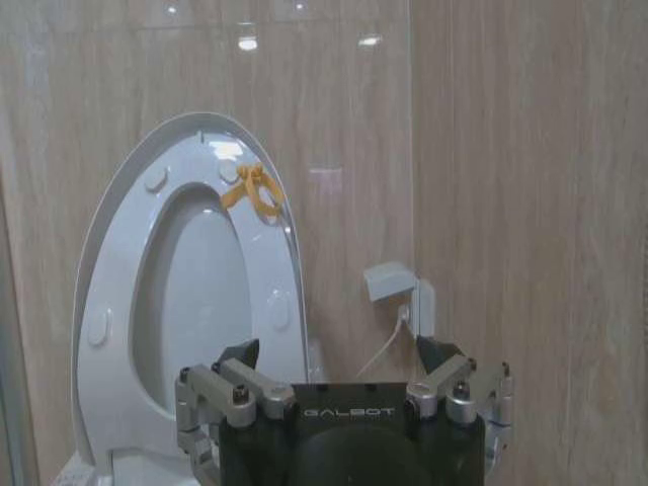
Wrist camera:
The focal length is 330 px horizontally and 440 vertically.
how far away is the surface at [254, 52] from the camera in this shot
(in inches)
32.7
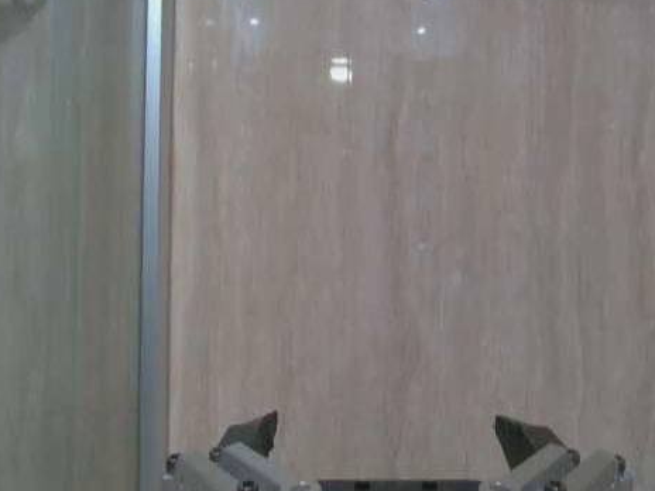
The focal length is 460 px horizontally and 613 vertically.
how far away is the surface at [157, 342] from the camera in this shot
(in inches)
28.1
